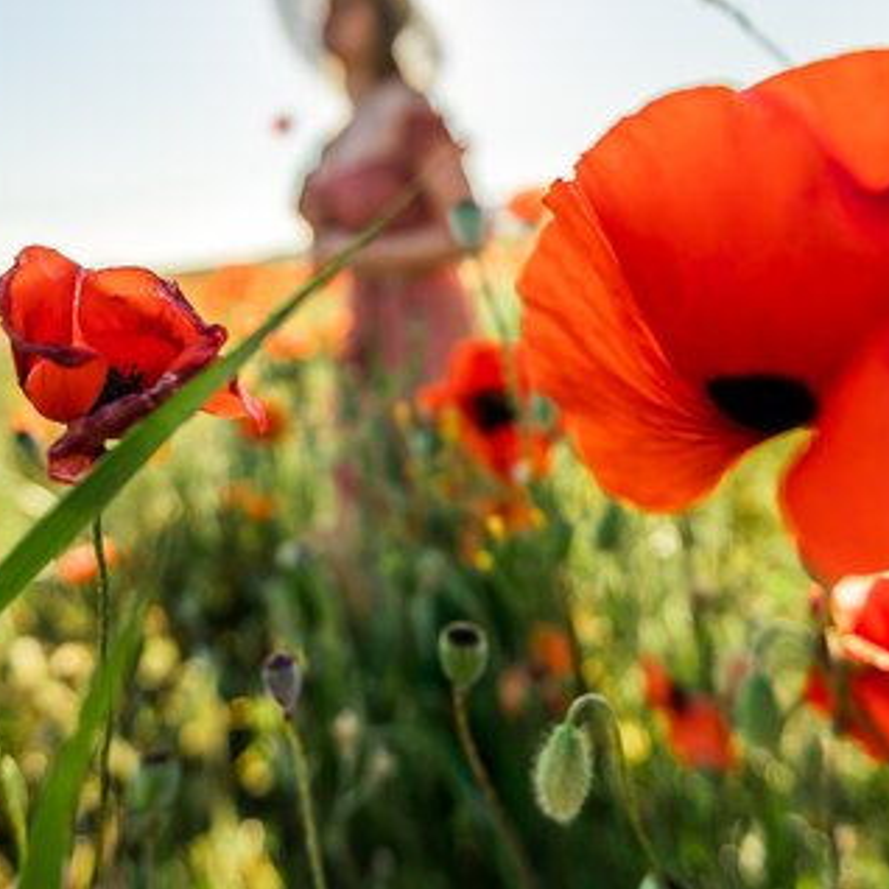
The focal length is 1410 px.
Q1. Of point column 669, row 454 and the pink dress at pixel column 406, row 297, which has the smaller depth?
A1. Point column 669, row 454 is in front.

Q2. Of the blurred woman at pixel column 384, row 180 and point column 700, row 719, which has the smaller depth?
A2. Point column 700, row 719 is in front.

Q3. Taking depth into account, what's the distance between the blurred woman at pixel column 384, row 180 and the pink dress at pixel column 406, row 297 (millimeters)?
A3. About 240 millimeters apart.

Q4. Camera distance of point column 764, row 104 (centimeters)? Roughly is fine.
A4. Around 76 centimeters.

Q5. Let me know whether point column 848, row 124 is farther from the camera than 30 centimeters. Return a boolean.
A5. True

